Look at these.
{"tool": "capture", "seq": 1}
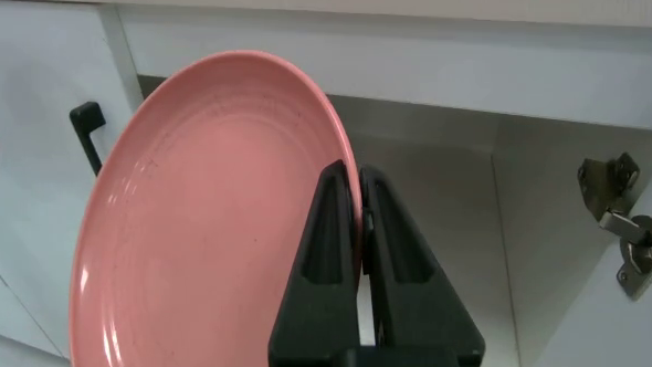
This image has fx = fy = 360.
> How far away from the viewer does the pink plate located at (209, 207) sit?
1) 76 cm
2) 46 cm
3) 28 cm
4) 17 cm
4) 17 cm
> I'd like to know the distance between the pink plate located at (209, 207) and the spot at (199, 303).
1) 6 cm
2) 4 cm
2) 4 cm
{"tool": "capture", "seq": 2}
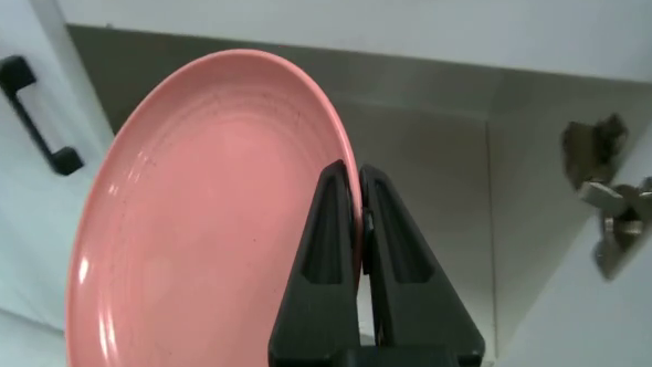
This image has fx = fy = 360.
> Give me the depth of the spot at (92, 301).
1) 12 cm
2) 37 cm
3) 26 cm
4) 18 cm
4) 18 cm
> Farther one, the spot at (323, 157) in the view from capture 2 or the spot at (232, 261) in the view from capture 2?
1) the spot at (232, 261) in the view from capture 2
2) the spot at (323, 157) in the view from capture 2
1) the spot at (232, 261) in the view from capture 2
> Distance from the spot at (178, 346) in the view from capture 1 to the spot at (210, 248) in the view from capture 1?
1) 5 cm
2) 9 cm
1) 5 cm
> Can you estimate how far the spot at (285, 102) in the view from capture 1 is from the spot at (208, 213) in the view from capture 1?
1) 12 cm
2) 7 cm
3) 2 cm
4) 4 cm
2) 7 cm
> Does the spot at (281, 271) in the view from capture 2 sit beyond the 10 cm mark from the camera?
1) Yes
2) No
1) Yes
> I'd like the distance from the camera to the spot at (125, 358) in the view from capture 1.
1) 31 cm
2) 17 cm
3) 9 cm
2) 17 cm
